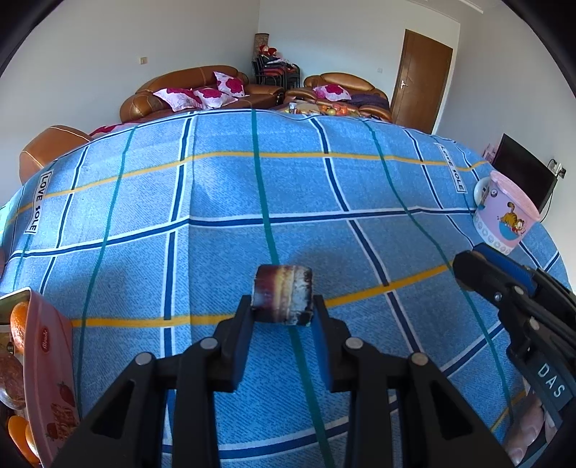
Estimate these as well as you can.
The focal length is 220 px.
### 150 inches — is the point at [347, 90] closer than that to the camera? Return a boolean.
true

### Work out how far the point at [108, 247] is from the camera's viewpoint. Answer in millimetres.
approx. 150 millimetres

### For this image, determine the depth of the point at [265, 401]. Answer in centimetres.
approx. 9.4 centimetres

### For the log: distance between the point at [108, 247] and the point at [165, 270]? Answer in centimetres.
approx. 7.1 centimetres

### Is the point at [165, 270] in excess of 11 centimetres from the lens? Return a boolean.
true

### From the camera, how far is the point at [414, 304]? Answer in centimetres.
approx. 13.9 centimetres

